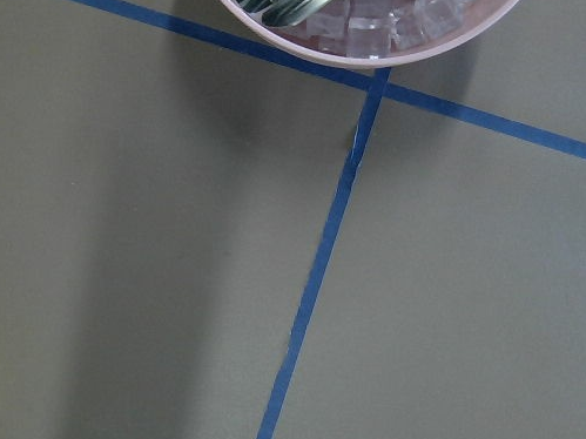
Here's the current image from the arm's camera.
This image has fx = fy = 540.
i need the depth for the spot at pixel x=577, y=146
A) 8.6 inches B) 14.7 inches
B

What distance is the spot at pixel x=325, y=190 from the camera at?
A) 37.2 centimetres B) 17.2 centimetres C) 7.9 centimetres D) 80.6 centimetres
A

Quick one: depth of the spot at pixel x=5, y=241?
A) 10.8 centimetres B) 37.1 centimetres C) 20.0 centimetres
B

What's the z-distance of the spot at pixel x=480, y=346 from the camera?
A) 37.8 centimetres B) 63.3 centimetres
A

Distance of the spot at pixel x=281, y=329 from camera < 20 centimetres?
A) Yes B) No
B

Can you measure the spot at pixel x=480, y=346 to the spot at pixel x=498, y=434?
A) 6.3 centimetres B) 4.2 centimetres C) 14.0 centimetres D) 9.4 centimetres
A

